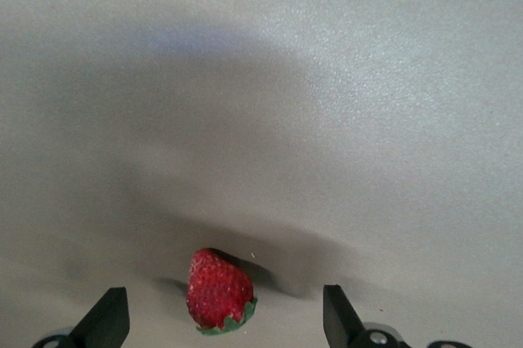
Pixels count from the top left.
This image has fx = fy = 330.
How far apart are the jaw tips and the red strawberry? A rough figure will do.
0.03 meters

